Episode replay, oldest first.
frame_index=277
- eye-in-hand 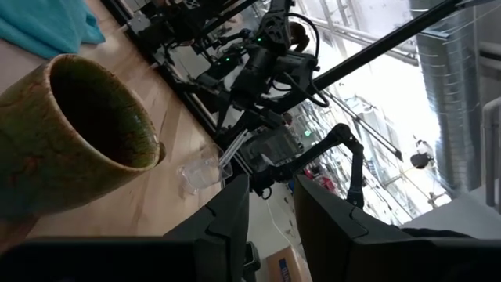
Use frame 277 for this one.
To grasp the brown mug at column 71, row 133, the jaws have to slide left.
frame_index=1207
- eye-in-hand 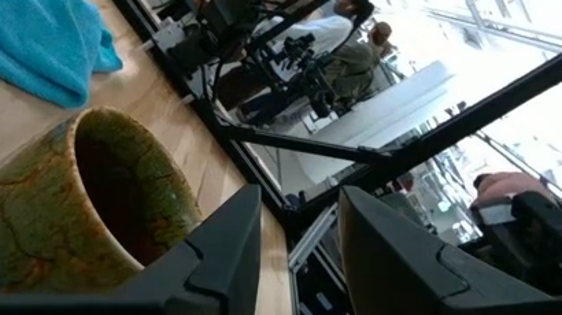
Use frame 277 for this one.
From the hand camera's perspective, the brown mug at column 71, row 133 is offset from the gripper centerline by 1.1 cm up.
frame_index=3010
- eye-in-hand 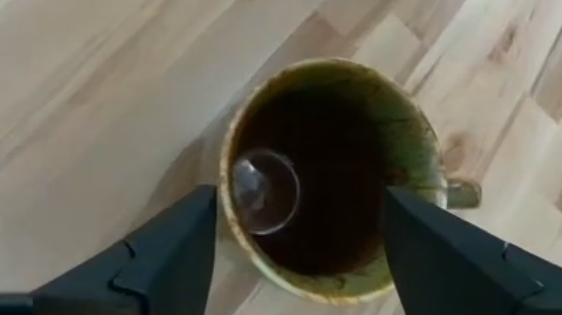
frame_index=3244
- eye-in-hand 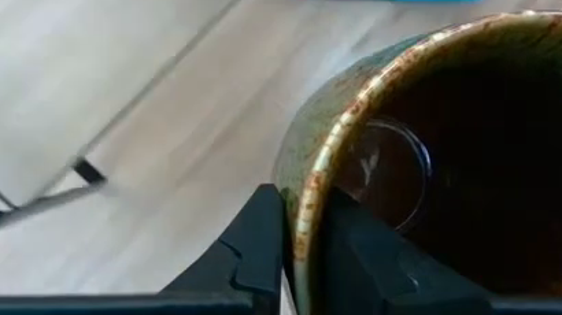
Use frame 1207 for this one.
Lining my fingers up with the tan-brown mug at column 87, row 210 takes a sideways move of 8.0 cm to the left.
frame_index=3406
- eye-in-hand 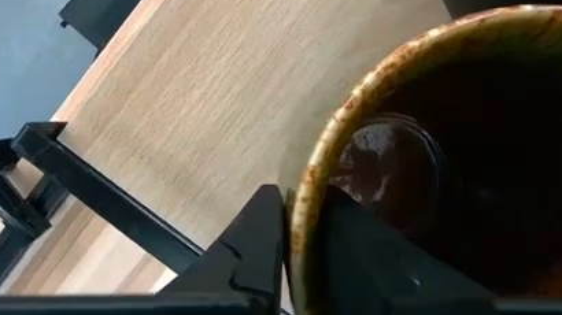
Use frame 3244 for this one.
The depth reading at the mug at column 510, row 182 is 15.4 cm.
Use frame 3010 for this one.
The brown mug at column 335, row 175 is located 15.5 cm from the end effector's fingertips.
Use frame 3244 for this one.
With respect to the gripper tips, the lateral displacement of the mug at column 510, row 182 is 7.5 cm to the right.
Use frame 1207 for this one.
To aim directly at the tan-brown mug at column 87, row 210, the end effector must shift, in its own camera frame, down.
